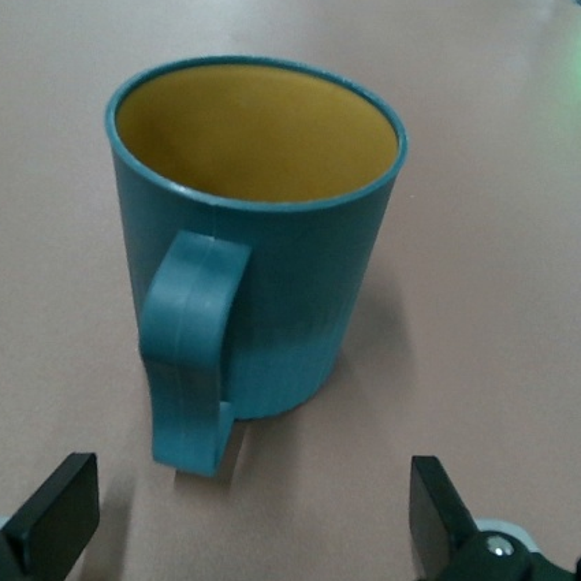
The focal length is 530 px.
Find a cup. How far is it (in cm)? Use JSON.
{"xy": [260, 163], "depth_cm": 18.8}
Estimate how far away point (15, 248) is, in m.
0.23
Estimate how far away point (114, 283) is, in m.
0.22
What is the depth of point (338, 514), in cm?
16.1
